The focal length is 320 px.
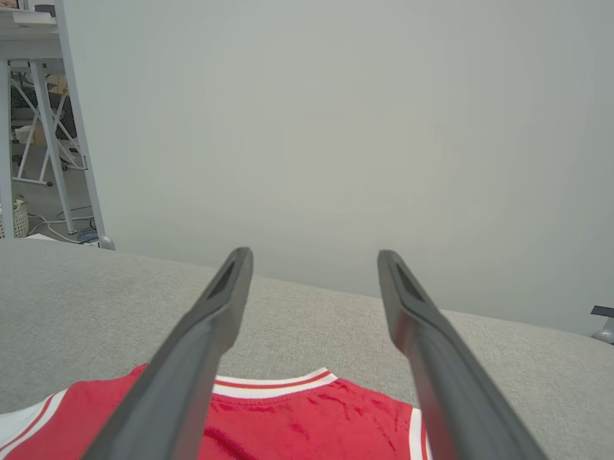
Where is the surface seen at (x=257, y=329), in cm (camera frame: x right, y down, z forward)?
(-5.6, 11.2, 35.3)

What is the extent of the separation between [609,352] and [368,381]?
334mm

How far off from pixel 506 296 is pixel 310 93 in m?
0.548

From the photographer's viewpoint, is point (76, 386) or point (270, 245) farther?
point (270, 245)

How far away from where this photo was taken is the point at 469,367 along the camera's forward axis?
0.065 metres

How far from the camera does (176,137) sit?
2.195 feet

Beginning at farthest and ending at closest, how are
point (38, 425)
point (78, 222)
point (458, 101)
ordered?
point (78, 222) → point (458, 101) → point (38, 425)

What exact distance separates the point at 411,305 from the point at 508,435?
34mm

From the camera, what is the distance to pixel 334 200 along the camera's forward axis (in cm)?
63.5

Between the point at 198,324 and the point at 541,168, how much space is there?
2.059ft

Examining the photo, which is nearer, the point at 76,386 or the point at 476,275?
the point at 76,386

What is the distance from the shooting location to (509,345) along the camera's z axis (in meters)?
0.371

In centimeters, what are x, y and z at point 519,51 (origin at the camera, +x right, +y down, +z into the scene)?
(32.6, -27.4, 47.2)

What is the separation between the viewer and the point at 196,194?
0.711 meters

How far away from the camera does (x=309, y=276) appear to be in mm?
715

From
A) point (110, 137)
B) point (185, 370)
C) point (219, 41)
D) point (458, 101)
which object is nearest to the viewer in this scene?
point (185, 370)

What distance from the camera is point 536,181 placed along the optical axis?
0.535m

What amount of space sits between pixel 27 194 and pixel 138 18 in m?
1.839

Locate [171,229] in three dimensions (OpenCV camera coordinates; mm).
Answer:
(-335, -1, 769)

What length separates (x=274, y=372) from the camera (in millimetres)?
298

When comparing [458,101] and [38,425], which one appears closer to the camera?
[38,425]

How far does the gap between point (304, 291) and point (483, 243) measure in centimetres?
37.2

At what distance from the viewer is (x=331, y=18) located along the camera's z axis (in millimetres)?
517
